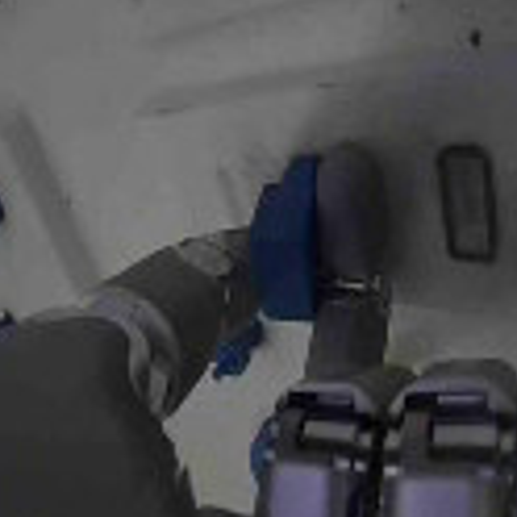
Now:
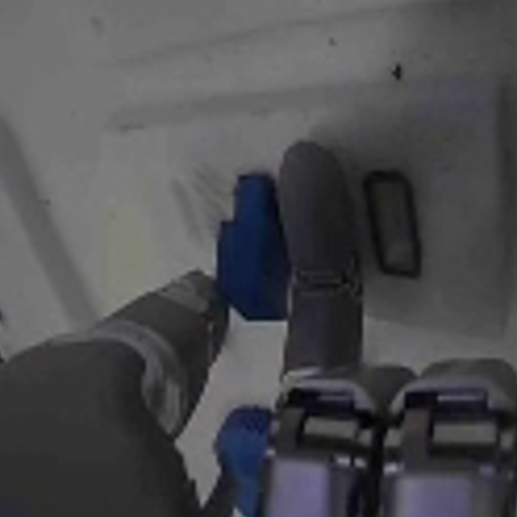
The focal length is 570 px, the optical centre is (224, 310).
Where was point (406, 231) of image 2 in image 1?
[482, 211]
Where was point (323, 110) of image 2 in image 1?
[394, 81]
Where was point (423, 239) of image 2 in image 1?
[499, 220]
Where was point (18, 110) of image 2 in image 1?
[40, 101]
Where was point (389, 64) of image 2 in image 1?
[466, 30]
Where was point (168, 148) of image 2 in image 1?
[213, 130]
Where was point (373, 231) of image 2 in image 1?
[444, 212]
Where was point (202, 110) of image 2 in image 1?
[252, 88]
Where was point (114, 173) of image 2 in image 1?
[150, 162]
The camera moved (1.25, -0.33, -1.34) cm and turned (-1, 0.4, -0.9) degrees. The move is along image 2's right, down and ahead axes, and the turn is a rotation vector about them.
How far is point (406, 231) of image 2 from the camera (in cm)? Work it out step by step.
Match in image 1: (482, 211)
Lens distortion: too large to triangulate
Estimated depth: about 12.6 cm
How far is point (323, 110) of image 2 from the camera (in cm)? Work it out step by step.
Match in image 1: (394, 81)
Lens distortion: too large to triangulate
Estimated depth: about 12.3 cm
